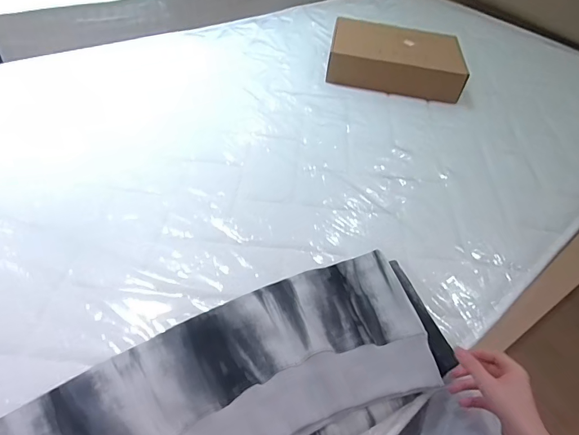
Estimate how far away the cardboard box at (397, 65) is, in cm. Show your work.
Opposite edges: (330, 49), (469, 73)
Real span: about 39.9 cm
Span in pixels = sqrt((469 - 330)^2 + (73 - 49)^2) = 141 px
Focal length: about 390 px
Depth = focal length * real span / span in pixels = 390 * 39.9 / 141 = 110.4 cm
